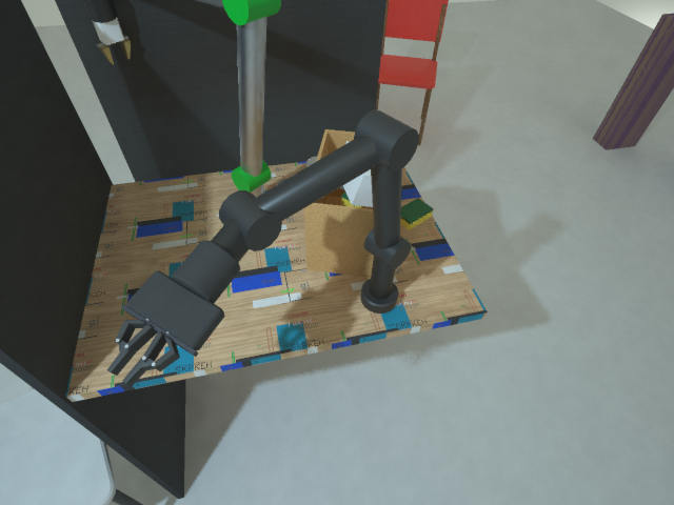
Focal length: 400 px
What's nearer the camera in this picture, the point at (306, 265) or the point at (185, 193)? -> point at (306, 265)
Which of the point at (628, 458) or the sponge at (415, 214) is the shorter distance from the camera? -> sponge at (415, 214)
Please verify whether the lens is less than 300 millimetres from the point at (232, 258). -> No.
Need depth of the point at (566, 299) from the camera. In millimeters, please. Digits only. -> 2069
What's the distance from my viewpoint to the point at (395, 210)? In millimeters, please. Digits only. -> 701
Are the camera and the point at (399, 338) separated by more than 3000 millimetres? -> No.
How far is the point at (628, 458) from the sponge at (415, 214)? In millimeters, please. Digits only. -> 1365
